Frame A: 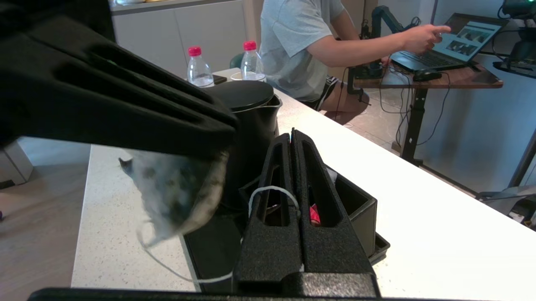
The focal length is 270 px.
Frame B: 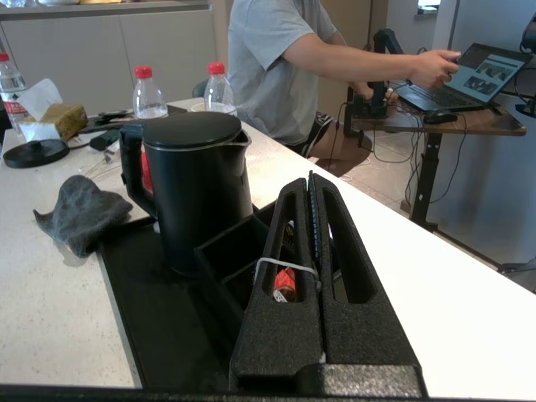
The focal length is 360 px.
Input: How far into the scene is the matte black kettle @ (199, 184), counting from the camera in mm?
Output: 415 millimeters
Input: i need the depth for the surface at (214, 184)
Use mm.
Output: 420 millimeters
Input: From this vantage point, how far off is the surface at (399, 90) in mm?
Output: 1386 millimeters
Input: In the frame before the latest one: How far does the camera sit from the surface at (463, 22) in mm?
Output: 1227 millimeters
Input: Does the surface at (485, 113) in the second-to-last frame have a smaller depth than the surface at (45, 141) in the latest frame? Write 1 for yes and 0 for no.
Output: 0
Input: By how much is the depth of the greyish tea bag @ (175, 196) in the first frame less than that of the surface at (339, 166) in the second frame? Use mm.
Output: 1436 millimeters
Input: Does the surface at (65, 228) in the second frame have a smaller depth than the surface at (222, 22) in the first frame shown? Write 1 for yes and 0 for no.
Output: 1
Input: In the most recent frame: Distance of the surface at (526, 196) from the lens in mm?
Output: 1398 millimeters
